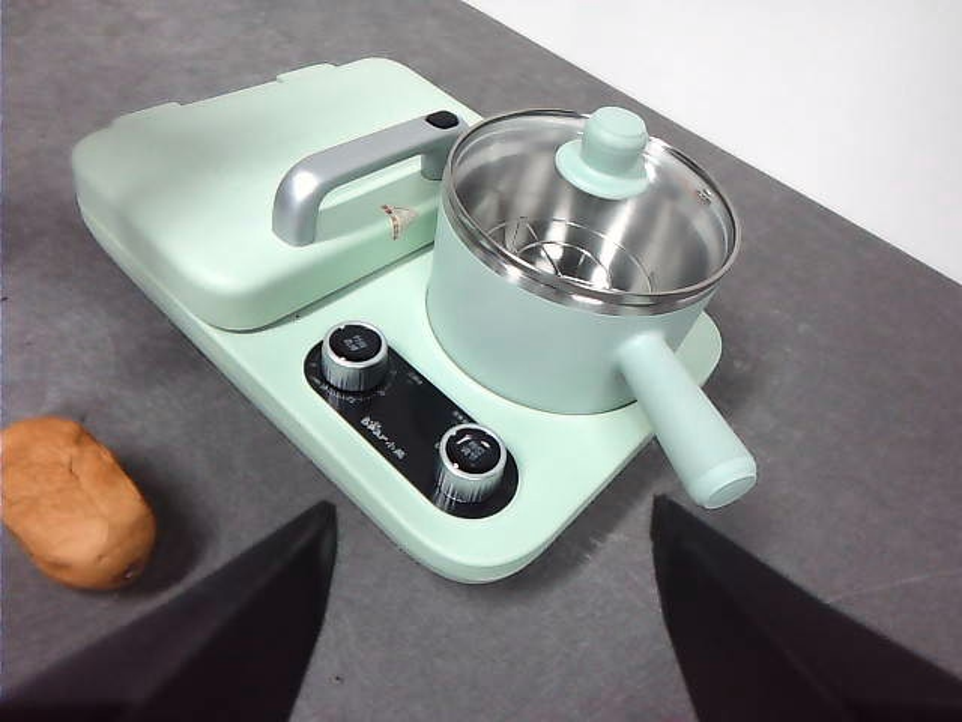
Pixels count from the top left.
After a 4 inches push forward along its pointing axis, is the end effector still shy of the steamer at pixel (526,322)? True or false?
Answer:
True.
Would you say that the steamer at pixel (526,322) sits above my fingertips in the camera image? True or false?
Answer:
True.
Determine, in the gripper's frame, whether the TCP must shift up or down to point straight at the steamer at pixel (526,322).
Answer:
Down.
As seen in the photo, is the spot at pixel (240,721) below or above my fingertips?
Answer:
Below.
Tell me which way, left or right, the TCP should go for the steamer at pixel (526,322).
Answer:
Right.
